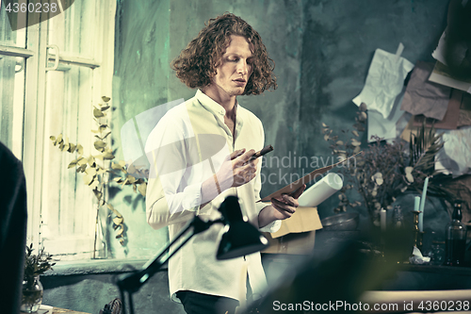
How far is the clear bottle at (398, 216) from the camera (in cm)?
478.2
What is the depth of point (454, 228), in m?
4.598
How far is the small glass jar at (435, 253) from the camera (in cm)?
464.2
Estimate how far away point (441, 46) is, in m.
4.904
